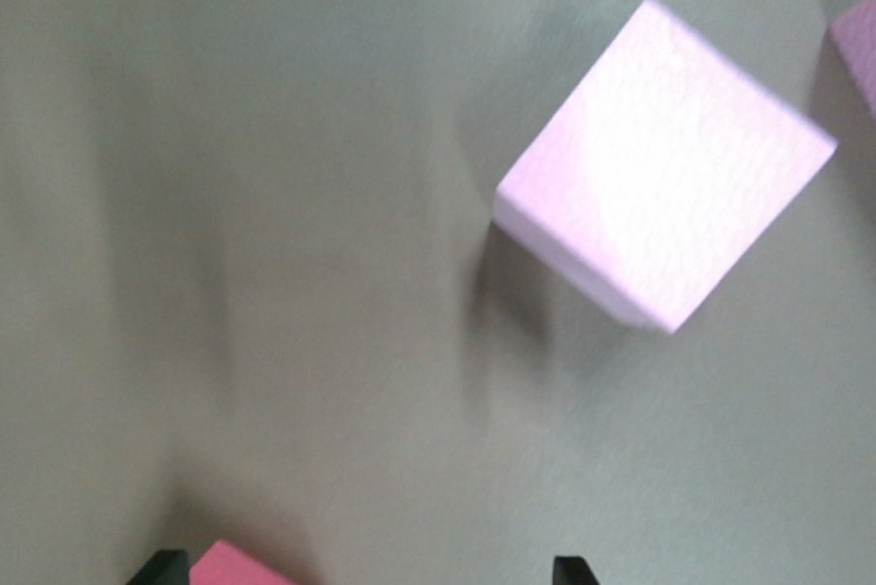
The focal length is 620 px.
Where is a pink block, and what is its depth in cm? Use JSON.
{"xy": [661, 164], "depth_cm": 15.5}
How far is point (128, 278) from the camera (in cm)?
23.9
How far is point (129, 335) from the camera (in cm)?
24.1
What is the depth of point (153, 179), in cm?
23.3
